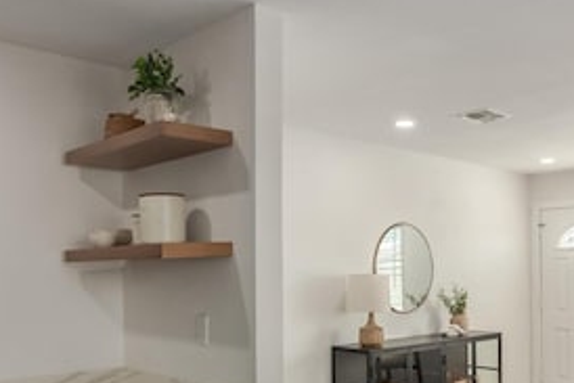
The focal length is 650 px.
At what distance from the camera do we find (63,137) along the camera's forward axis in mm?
3191

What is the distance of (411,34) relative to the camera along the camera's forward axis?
2838 millimetres

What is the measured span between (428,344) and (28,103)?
10.2ft

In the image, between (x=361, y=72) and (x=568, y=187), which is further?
(x=568, y=187)

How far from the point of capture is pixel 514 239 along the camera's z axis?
6.30 metres

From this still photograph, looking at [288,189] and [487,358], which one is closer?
[288,189]

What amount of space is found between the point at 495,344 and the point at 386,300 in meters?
1.69

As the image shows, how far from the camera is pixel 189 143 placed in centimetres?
257

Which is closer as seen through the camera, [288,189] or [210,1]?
[210,1]

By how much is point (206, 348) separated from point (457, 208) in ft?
11.9

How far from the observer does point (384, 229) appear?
200 inches

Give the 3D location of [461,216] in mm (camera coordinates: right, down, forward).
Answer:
(1593, 233, 5749)

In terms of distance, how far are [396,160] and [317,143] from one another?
2.91 feet

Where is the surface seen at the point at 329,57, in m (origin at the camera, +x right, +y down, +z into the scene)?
(0.22, -0.62, 3.17)

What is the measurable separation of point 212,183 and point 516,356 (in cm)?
457

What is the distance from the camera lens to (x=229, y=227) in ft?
8.52

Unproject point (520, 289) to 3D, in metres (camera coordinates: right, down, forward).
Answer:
(2.37, 1.00, 6.29)

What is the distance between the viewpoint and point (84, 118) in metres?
3.25

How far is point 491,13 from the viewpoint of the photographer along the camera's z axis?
2.59 metres

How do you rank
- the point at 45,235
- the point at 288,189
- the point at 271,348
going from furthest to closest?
the point at 288,189, the point at 45,235, the point at 271,348

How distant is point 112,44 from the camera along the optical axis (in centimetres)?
308

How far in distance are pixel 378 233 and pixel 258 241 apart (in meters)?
2.69

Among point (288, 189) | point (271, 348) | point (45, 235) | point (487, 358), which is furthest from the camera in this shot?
point (487, 358)
